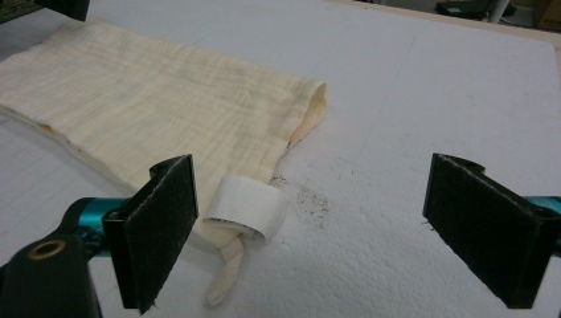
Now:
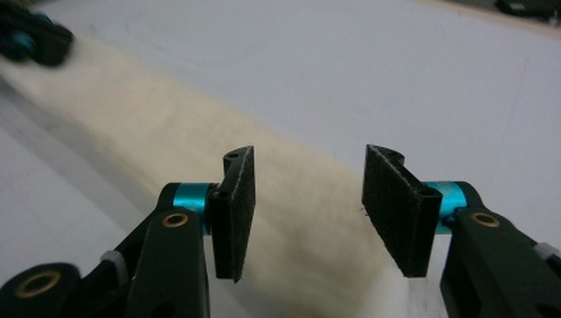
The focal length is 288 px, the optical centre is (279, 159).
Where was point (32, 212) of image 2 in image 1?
out of view
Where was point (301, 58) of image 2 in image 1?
[227, 52]
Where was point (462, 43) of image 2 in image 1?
[364, 29]
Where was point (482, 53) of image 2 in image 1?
[379, 36]
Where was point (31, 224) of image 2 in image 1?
out of view
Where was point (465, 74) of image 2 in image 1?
[363, 52]
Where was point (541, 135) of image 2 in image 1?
[417, 90]
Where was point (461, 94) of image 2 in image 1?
[358, 67]
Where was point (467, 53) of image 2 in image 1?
[367, 37]
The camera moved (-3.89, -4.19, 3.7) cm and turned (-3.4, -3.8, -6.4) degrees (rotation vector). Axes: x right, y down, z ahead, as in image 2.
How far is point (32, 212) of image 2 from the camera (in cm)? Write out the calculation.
Match in image 1: out of view, so can't triangulate
Depth ≈ 15.9 cm
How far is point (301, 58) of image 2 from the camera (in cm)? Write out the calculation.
Match in image 1: (227, 52)
Lens distortion: small
Without the rotation = (227, 52) rotated by (3.4, 3.8, 6.4) degrees = (259, 29)
Parallax in x = 259 - 301 = -42 px
Pixels from centre = 259 - 279 = -20 px
Depth = (focal length · move right - pixels from centre · move ahead) / parallax = (288 · (-3.89) - (-20) · 3.7) / (-42) = (-1120.32 - (-74)) / (-42) = -1046.32 / (-42) = 24.9 cm
